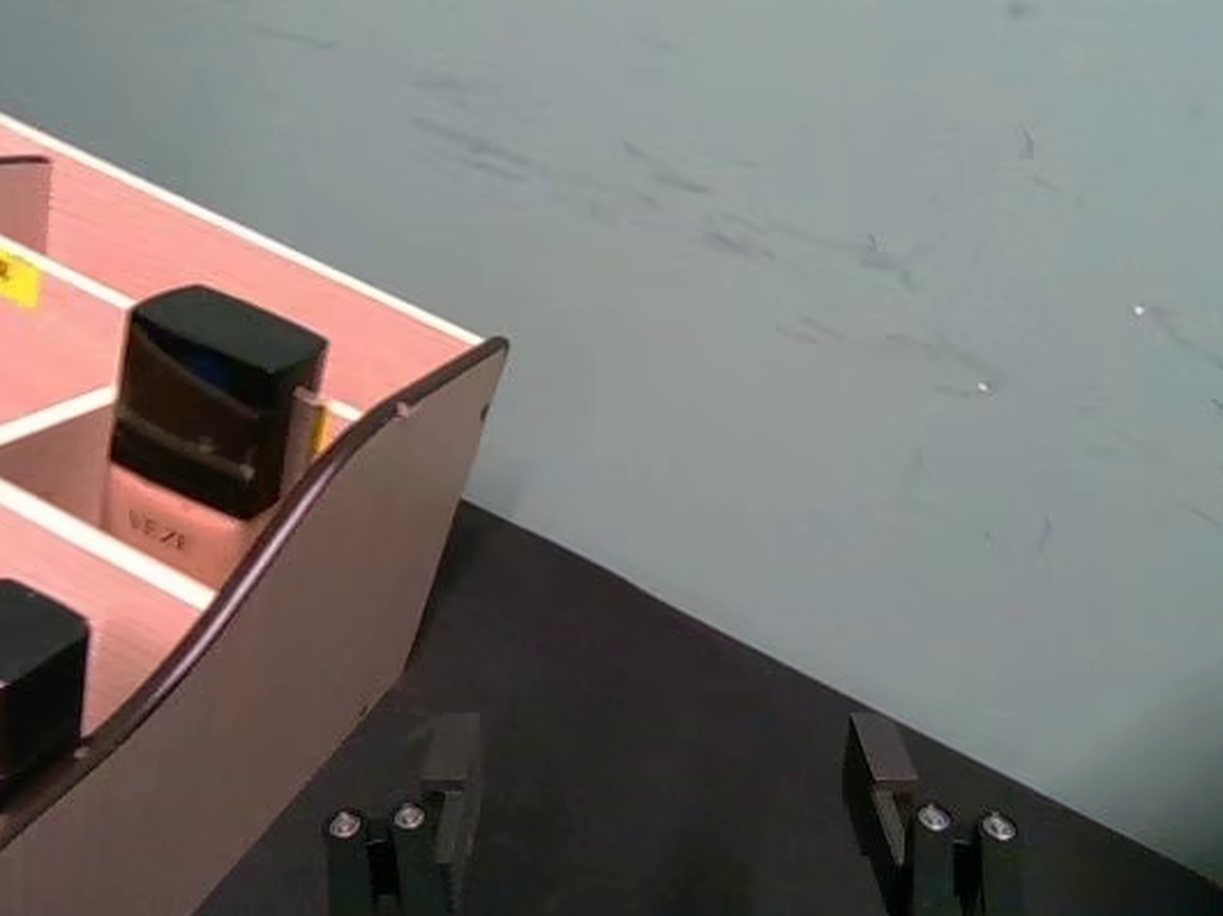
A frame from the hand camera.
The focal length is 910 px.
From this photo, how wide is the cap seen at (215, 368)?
I'd estimate 3.8cm.

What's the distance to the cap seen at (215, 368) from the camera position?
I'd say 19.5cm.

